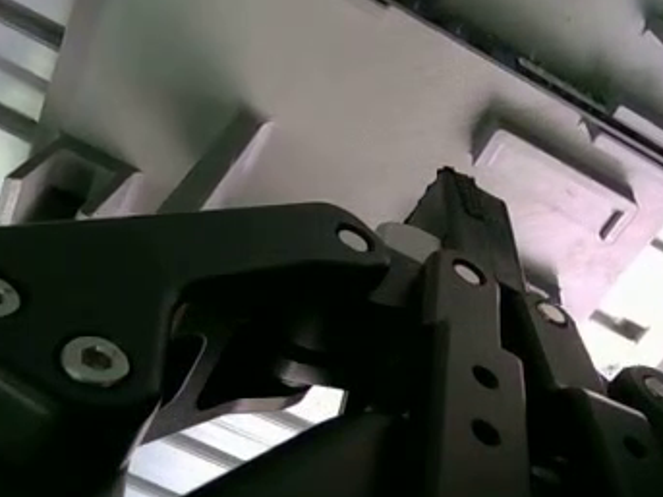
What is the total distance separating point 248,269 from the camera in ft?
0.330

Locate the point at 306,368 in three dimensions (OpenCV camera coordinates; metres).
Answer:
(-0.004, 0.018, 0.114)

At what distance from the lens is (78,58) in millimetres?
277

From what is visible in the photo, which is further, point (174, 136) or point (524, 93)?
point (174, 136)

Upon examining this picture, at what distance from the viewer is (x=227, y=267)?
3.90 inches

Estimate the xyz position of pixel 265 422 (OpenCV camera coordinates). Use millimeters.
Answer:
(-30, 80, 356)

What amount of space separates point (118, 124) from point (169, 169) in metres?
0.023

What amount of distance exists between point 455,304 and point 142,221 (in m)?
0.044

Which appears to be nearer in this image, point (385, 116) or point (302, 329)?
point (302, 329)

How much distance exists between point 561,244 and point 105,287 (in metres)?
0.221

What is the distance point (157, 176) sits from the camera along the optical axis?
0.294 meters

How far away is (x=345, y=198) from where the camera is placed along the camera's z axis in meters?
0.284

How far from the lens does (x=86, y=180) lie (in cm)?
28.9

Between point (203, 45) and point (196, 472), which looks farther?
point (196, 472)

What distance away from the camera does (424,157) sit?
271mm

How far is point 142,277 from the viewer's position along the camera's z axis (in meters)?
0.091

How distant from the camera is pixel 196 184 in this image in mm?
225

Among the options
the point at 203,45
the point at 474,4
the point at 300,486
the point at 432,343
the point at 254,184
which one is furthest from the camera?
the point at 254,184

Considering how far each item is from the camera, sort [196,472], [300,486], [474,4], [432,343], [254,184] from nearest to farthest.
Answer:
[300,486] < [432,343] < [474,4] < [254,184] < [196,472]

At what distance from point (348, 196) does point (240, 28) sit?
69mm

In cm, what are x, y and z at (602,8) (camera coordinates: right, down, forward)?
(8.6, -7.6, 23.7)

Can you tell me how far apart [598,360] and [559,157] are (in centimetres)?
10.1
